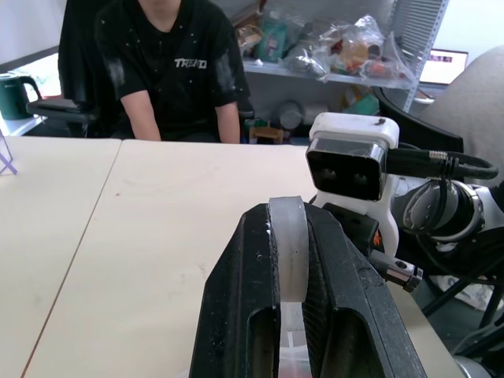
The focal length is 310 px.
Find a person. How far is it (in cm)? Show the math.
Position in the image: (169, 72)
Edge pixels: (108, 72), (244, 72)
Apparent span = 244 - 108 = 136 px
Real span ~ 39.6 cm
Depth = focal length * real span / apparent span = 310 * 39.6 / 136 = 90.3 cm
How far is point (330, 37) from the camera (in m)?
1.358
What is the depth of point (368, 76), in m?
1.399
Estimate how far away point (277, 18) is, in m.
1.357
